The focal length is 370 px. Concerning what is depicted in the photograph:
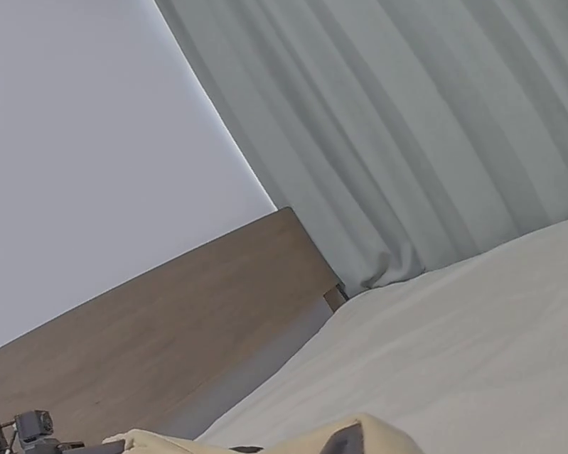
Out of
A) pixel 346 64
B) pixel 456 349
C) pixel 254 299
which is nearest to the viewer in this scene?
pixel 456 349

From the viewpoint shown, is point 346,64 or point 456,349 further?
point 346,64

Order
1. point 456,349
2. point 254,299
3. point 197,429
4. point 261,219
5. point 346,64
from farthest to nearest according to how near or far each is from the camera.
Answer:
1. point 261,219
2. point 254,299
3. point 346,64
4. point 197,429
5. point 456,349

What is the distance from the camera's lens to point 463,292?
0.839 meters

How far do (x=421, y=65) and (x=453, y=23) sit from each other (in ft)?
0.530

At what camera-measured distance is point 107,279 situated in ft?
3.827

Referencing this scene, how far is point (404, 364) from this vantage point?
67.8 cm

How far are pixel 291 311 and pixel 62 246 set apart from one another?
0.813m

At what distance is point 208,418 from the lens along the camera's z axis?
3.510 feet

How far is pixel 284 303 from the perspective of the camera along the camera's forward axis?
136.4cm

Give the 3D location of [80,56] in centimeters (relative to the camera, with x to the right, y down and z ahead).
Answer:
(-86.6, -69.2, 140.8)

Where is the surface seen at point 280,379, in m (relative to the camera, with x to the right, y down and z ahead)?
(-0.021, 0.441, 1.032)

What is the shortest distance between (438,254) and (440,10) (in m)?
0.793

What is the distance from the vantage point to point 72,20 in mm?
1439

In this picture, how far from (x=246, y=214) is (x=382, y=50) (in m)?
0.835

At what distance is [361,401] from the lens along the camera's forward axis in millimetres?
643

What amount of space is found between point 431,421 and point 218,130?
147.0 centimetres

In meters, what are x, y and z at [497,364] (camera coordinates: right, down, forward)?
(0.317, 0.212, 0.473)

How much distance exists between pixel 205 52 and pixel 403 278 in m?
1.259

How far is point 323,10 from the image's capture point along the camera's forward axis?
1.159 m

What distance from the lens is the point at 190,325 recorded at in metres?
1.152

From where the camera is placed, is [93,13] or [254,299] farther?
[93,13]

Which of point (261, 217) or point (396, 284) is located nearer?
point (396, 284)
